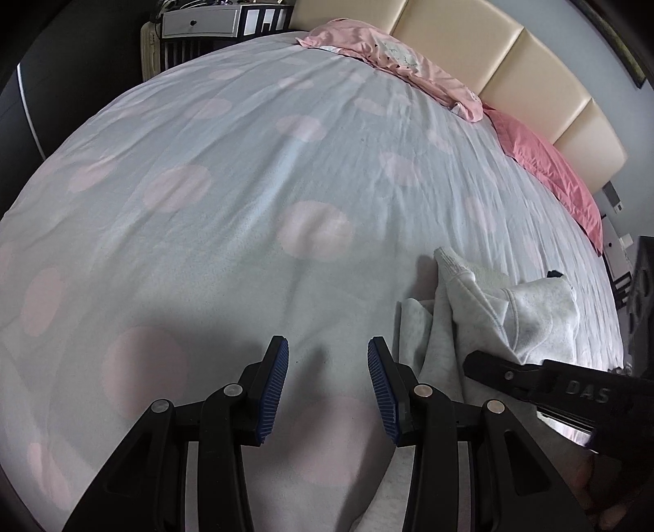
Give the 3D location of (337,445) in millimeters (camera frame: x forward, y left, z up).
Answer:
(143, -7, -117)

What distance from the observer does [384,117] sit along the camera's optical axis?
37.4cm

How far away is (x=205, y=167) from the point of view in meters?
0.221

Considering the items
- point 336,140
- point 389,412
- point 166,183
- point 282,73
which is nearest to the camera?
point 389,412

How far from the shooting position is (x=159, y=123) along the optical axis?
23.9 cm

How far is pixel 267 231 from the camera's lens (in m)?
0.205

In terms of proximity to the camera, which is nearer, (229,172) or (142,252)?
(142,252)

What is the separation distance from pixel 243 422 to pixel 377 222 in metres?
0.219

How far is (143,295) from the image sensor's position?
151mm

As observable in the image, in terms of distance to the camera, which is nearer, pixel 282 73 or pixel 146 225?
pixel 146 225

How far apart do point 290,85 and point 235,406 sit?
0.483 m

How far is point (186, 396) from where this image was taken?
131mm

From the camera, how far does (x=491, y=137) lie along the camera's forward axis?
1.883 feet

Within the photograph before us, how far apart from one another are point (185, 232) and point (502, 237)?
0.410m

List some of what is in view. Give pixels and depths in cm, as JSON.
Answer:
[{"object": "bed", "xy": [245, 184], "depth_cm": 22.3}]

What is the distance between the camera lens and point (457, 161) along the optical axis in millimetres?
381

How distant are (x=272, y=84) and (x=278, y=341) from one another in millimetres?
442

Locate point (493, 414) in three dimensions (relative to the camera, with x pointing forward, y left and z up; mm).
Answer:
(59, -55, -46)
